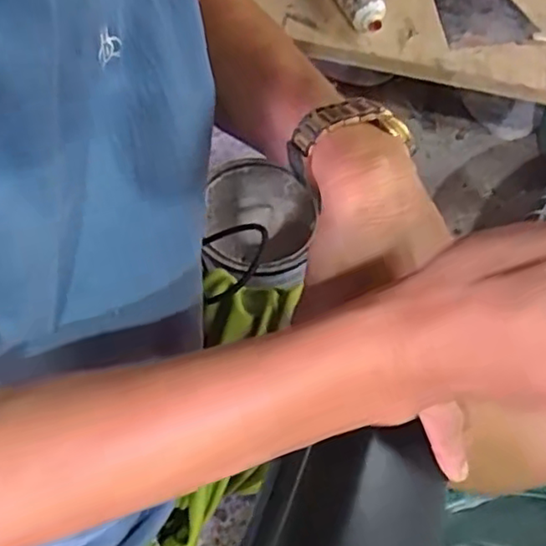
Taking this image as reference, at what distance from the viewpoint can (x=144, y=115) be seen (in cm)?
33.7

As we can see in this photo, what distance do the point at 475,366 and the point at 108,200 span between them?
21.9 cm

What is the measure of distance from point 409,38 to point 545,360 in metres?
0.541

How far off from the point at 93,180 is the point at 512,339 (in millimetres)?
230

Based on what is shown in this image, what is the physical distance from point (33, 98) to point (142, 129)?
98 mm

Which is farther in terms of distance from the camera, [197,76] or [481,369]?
[197,76]

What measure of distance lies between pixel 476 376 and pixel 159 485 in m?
0.121

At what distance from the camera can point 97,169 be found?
0.336 metres

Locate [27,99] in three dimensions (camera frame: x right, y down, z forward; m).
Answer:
(-0.092, -0.065, 0.242)

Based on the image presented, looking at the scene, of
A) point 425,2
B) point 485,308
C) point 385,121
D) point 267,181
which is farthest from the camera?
point 267,181

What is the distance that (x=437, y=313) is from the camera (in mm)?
211

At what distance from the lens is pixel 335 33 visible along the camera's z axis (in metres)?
0.666

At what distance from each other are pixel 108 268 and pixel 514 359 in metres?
0.234

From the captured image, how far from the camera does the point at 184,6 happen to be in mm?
332

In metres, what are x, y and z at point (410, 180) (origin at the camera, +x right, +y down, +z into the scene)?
(0.066, -0.045, 0.312)

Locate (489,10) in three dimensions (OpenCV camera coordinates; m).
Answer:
(0.229, -0.278, 0.688)

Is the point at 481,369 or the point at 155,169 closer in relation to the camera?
the point at 481,369

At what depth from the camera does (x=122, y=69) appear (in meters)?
0.325

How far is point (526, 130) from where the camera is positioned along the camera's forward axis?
3.584ft

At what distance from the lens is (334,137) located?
314 millimetres

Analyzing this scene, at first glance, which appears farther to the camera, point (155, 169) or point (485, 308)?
point (155, 169)

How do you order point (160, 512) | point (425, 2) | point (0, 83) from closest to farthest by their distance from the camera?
point (0, 83) → point (160, 512) → point (425, 2)

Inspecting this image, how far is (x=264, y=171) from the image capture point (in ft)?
2.908
